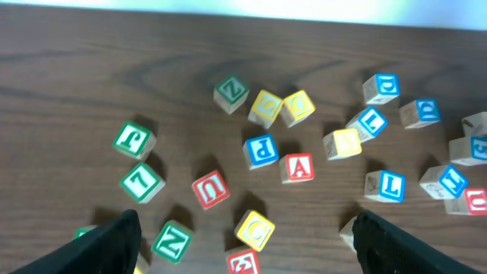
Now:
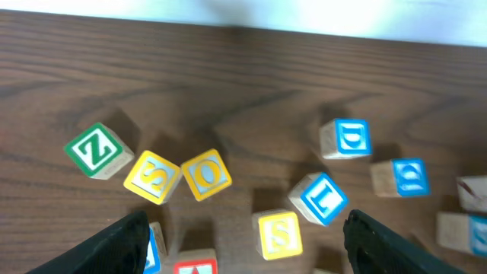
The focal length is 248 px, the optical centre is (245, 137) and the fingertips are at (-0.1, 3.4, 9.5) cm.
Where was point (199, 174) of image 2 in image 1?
[295, 104]
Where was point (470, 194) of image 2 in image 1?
[470, 127]
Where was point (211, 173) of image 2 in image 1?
[302, 104]
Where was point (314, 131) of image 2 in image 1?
[359, 86]
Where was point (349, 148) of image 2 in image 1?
[386, 91]
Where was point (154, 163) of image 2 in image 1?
[267, 96]
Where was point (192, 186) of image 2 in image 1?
[292, 112]
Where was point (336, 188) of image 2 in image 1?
[381, 115]
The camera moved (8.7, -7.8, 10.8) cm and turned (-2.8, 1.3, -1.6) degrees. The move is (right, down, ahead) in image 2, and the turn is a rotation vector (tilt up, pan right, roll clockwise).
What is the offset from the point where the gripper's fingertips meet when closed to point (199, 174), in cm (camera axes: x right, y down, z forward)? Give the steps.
In image 1: (295, 104)
Lens distortion: small
Without the rotation = (295, 104) rotated by (2.8, -1.3, 1.6) degrees = (291, 93)
Parallax in x = 291 - 199 = 92 px
Pixels from centre = 291 - 245 = 46 px
Depth = (focal length · move right - pixels from centre · move ahead) / parallax = (248 · 8.7 - 46 · 10.8) / 92 = (2157.6 - 496.8) / 92 = 1660.8 / 92 = 18.1 cm
Right of the camera = (x - centre x) · depth / focal length = (199 - 245) · 18.1 / 248 = -3.4 cm
Down from the camera = (y - centre y) · depth / focal length = (174 - 137) · 18.1 / 248 = 2.7 cm
Offset = (right, down, depth) - fingertips = (-3.4, 2.7, 18.1) - (-0.1, 3.4, 9.5) = (-3.3, -0.7, 8.6) cm
Would the fingertips close on that exact spot? no
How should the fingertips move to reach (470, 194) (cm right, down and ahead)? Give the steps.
In image 1: (470, 127)
Lens distortion: small
Without the rotation = (470, 127) rotated by (2.8, -1.3, 1.6) degrees = (461, 121)
Parallax in y = 121 - 194 = -73 px
Pixels from centre = 121 - 137 = -16 px
Depth = (focal length · move down - pixels from centre · move ahead) / parallax = (248 · (-7.8) - (-16) · 10.8) / (-73) = (-1934.4 - (-172.8)) / (-73) = -1761.6 / (-73) = 24.1 cm
Right of the camera ≈ 22.2 cm
Down from the camera ≈ 5.6 cm
Offset = (right, down, depth) - fingertips = (22.2, 5.6, 24.1) - (-0.1, 3.4, 9.5) = (22.3, 2.2, 14.6) cm
Would the fingertips close on that exact spot? no
